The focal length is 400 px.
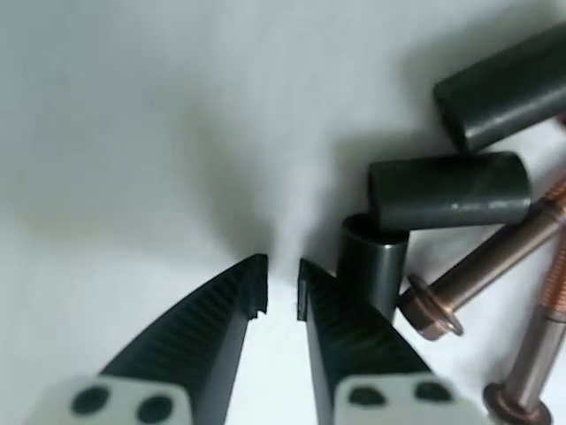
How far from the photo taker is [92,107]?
108 millimetres

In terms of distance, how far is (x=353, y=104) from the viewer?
105 millimetres

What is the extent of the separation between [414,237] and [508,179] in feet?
0.104

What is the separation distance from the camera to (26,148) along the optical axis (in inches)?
4.45

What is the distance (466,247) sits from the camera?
12.0 cm

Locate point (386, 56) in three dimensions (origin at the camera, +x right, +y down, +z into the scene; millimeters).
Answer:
(24, -39, 99)

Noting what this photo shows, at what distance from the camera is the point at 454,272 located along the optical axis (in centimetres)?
11.9

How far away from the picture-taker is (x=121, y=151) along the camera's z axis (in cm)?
11.3

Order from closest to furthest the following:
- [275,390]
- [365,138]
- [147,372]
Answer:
[147,372] → [365,138] → [275,390]

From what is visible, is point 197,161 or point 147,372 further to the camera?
point 197,161

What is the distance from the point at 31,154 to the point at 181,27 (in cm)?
5.7

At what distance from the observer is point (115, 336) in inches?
5.64

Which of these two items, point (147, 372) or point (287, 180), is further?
point (287, 180)

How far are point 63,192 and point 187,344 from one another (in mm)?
63

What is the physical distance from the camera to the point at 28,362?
15.1cm

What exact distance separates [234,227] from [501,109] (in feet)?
0.255

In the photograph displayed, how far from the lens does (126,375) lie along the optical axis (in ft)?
0.275

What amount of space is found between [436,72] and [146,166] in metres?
0.082

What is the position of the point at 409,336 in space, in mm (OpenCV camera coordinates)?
(40, 42, 136)

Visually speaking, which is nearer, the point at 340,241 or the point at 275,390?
the point at 340,241

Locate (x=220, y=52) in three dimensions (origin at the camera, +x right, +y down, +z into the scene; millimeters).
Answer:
(-18, -40, 101)

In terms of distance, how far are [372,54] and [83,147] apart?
3.25 inches

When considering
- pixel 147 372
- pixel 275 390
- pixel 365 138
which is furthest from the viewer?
pixel 275 390
